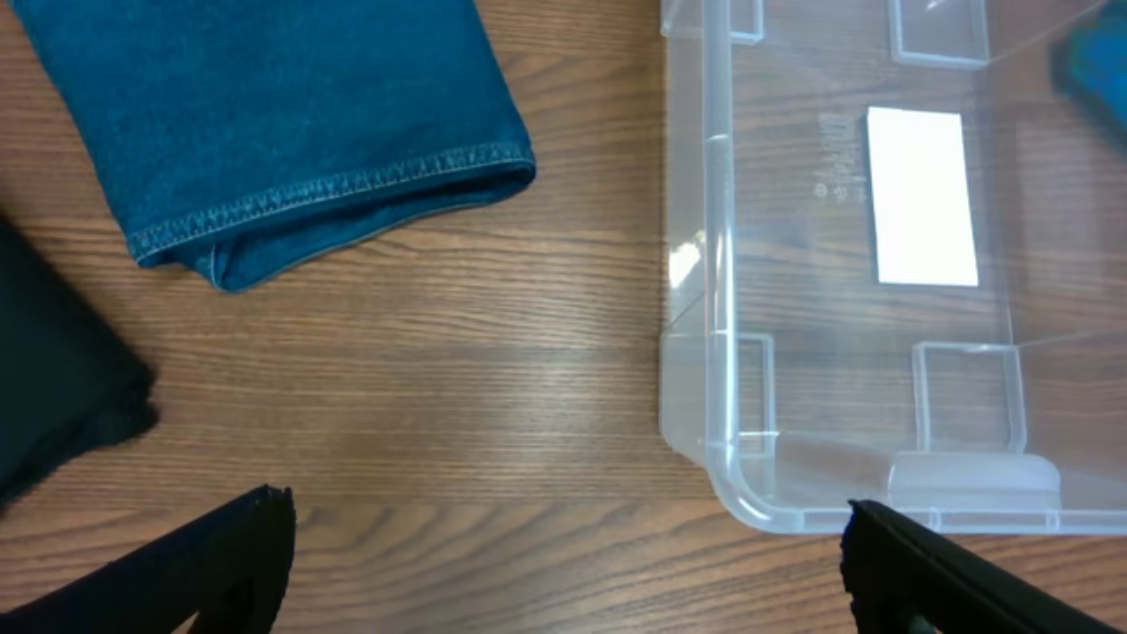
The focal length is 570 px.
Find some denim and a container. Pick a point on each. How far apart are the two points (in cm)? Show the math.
Denim: pixel (294, 122), depth ~ 29.1 cm
Container: pixel (925, 397), depth ~ 37.1 cm
Difference in the image plane ~ 40.3 cm
Depth difference = 37.1 - 29.1 = 8.0 cm
Straight-line distance = sqrt(difference in the image plane**2 + depth difference**2) = sqrt(40.3**2 + 8.0**2) = 41.1 cm
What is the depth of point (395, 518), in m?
0.319
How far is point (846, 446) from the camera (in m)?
0.358
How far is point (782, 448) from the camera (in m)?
0.351
